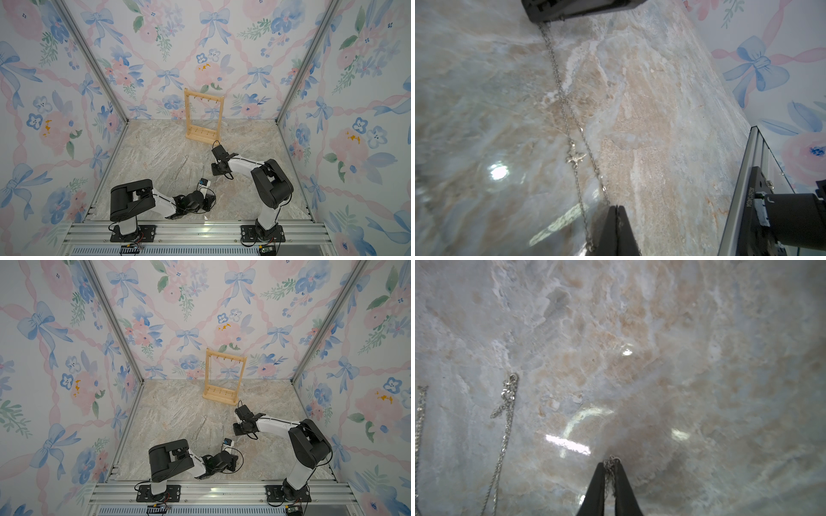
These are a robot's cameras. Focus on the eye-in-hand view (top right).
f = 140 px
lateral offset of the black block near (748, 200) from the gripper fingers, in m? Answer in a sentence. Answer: The left/right displacement of the black block near (748, 200) relative to the tool tip is 0.203 metres right.
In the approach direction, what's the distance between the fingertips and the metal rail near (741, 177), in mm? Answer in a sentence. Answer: Moving straight along its axis, the tool tip reaches the level of the metal rail near (741, 177) after 123 millimetres.
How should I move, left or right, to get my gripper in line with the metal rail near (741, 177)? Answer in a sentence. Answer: Relative to the end effector, the metal rail near (741, 177) falls on the right.
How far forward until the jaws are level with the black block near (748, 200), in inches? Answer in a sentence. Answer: Measured along the approach axis, the fingertips are short of the black block near (748, 200) by 3.5 inches.
